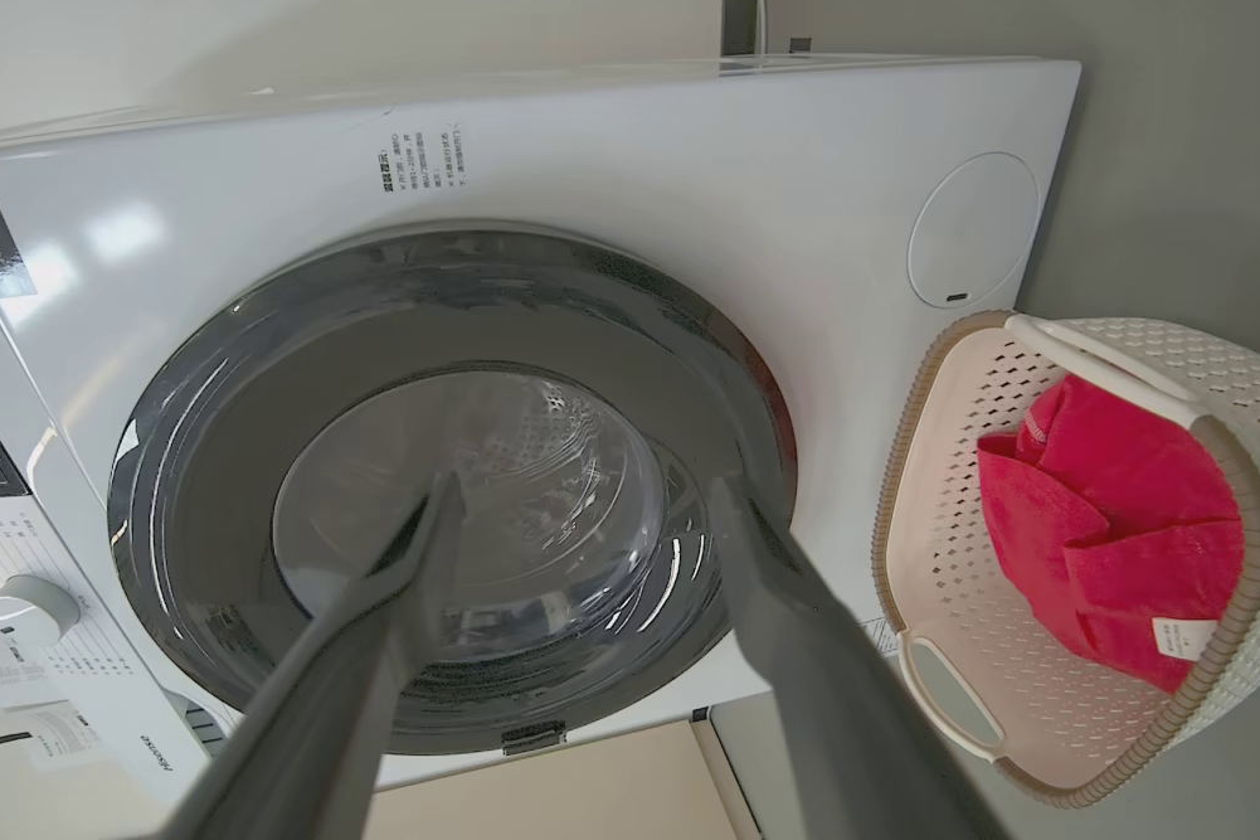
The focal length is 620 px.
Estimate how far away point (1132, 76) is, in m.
0.402
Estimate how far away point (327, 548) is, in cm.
50.3
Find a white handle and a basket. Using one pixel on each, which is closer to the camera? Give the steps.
White handle: pixel (1060, 344), depth ≈ 34.0 cm
Basket: pixel (1081, 722), depth ≈ 45.4 cm
Comparison: 34.0 < 45.4
Answer: white handle
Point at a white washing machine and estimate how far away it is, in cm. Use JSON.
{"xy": [589, 283], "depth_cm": 39.3}
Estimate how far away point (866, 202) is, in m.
0.441
